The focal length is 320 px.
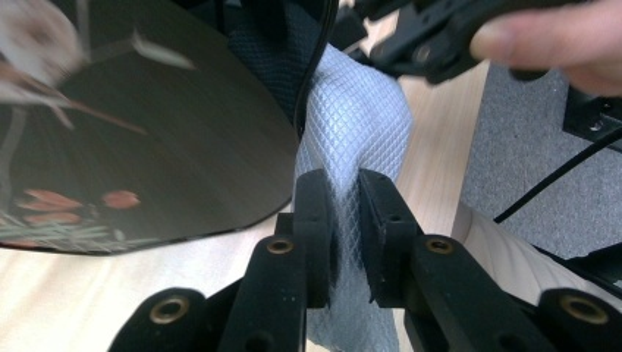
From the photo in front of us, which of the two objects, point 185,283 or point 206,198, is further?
point 185,283

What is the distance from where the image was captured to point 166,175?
154 mm

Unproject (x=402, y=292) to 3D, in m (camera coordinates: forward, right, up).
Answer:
(0.075, 0.022, -0.027)

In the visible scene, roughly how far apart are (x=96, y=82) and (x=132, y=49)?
18 millimetres

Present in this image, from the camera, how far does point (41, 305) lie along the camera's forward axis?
0.705ft

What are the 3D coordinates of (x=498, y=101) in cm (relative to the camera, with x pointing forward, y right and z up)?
(109.3, 64.5, 25.7)

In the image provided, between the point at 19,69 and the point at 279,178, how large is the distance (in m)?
0.125

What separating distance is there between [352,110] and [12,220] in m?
0.171

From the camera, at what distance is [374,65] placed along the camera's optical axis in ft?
0.520

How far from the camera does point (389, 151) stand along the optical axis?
0.375 ft

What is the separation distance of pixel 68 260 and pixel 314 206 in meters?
0.233

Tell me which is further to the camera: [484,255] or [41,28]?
[484,255]

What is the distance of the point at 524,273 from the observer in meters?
0.288

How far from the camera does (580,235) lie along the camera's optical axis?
96.9 centimetres

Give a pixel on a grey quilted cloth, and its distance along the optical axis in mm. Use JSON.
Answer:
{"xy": [360, 125], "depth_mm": 101}

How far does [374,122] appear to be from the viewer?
0.349ft

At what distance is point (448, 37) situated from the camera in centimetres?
13.2

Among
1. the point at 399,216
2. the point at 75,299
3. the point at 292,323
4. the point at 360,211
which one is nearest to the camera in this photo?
the point at 292,323
